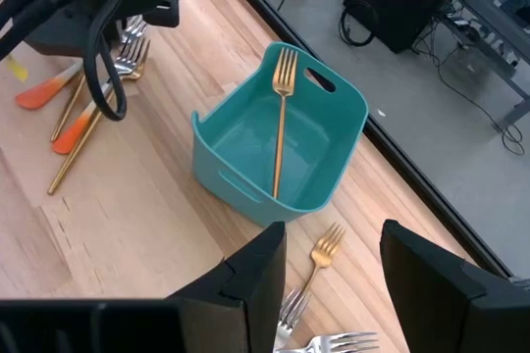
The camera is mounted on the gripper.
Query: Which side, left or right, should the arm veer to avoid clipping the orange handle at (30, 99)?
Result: Right.
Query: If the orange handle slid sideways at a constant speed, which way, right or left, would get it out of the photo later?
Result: Right.
